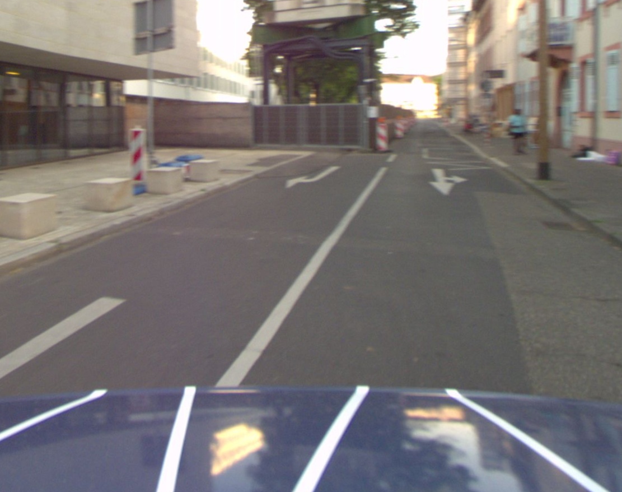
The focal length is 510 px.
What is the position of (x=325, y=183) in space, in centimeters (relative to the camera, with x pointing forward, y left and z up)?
(1279, -25, 152)

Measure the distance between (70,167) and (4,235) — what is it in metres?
9.52

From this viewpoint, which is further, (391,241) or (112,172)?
(112,172)

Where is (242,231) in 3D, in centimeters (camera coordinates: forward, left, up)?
(762, 107, 21)

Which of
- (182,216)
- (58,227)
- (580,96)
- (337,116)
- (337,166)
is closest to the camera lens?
(58,227)

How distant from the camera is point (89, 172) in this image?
1314 cm

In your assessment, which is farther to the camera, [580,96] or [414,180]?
[580,96]

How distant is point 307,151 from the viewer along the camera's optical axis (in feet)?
72.8

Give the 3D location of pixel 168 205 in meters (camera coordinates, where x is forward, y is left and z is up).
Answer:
(9.15, 2.65, 0.67)

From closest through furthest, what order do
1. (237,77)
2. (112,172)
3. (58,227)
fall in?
(58,227) → (112,172) → (237,77)

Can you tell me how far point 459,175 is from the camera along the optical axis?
14.9m

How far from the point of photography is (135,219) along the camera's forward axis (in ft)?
26.2

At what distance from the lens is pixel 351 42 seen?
25427mm

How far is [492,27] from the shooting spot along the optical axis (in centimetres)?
4021

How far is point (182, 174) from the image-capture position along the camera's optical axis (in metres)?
11.0

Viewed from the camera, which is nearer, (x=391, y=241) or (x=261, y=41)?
(x=391, y=241)

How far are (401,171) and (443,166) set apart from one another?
2184mm

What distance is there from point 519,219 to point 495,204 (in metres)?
1.34

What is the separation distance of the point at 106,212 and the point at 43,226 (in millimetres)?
1598

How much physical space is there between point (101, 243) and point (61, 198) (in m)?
3.53

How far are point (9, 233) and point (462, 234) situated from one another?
6130 millimetres

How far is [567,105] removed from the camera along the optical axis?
855 inches

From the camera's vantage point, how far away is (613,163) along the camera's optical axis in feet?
51.1
